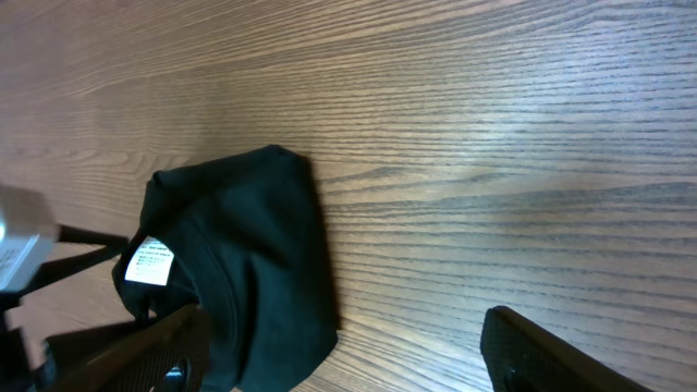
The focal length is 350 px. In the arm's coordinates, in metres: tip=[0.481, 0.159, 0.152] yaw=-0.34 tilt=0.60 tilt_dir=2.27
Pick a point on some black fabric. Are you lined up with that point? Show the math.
Black fabric: at (231, 212)
Spot straight below the gripper: (470, 220)
Gap right in the picture ≈ -0.159 m
Gap up in the picture ≈ -0.002 m
Picture right, in the arm's axes = (cos(yaw), sin(yaw)) = (cos(-0.34), sin(-0.34)) = (0.943, -0.333)
Picture up, in the arm's axes = (-sin(yaw), cos(yaw)) = (0.333, 0.943)
Move = gap right × picture right + gap up × picture up = -0.159 × (0.943, -0.333) + (-0.002) × (0.333, 0.943) = (-0.151, 0.051) m
New position = tip + move = (0.481, 0.159) + (-0.151, 0.051) = (0.330, 0.210) m
Length of the move = √((-0.151)² + 0.051²) = 0.159 m
Lined up (within 0.02 m)? 0.159 ≥ 0.02, so no
